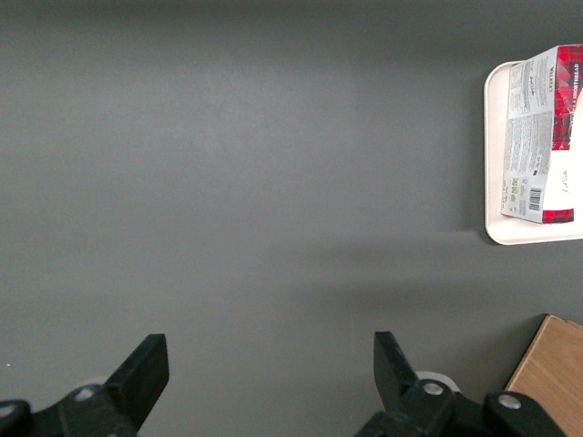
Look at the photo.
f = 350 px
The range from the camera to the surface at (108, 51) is 51.5 cm.
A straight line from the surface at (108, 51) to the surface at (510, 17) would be 57.8 cm long.
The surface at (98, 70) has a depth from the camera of 51.9 cm.
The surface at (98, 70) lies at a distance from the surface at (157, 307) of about 37.4 cm.
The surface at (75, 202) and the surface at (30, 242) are 10.3 cm apart.
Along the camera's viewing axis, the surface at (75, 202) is 55.2 cm out.
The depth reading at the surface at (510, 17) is 49.5 cm.
